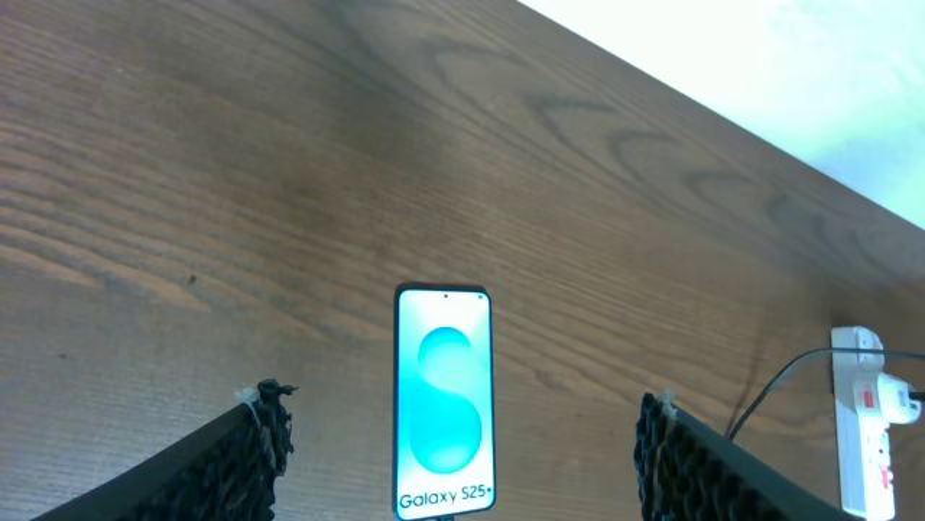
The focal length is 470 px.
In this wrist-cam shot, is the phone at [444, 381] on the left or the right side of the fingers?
Left.
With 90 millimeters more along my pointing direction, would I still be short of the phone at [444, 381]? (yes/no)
Yes.
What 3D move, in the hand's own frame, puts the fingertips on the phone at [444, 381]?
16 millimeters to the left; 154 millimeters down; 194 millimeters forward.
